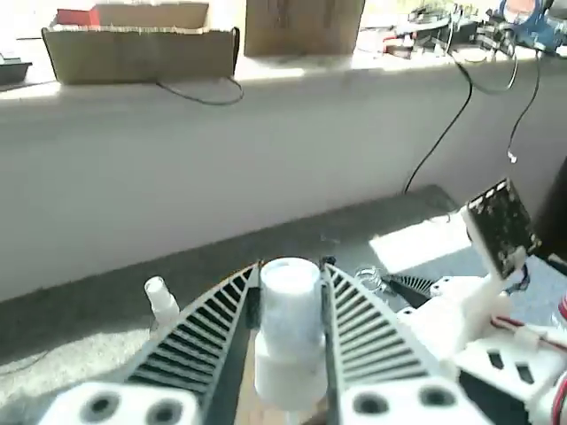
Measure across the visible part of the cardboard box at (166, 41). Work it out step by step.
Actual span ≈ 18.2 cm
Opposite edges: (46, 44), (238, 40)
Apparent span = √((238 − 46)² + (44 − 40)²) = 192 px
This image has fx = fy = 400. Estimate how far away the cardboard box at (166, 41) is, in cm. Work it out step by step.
Depth = focal length × actual span / apparent span = 400 × 18.2 / 192 = 37.9 cm
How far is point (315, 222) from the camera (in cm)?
70.3
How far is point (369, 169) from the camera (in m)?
0.730
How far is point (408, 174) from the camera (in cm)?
79.3
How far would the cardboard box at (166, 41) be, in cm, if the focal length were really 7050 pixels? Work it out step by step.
Depth = focal length × actual span / apparent span = 7050 × 18.2 / 192 = 668.3 cm
